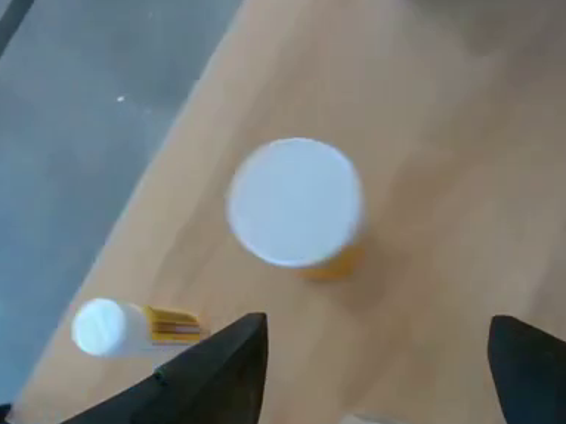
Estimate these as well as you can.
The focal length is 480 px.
Edge to edge, how wide is the white cap at (x=293, y=209)?
A: 0.092 meters
B: 0.022 meters
C: 0.045 meters
D: 0.011 meters
Answer: C
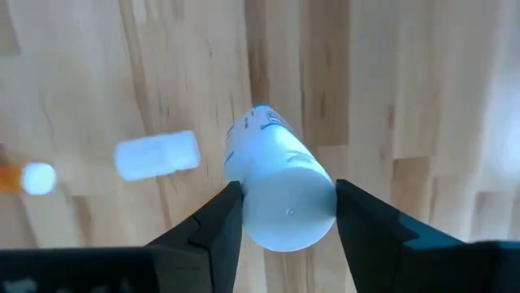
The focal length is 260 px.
Edge to edge, how wide is the white bottle at (x=152, y=155)?
A: 0.066 meters
B: 0.036 meters
Answer: B
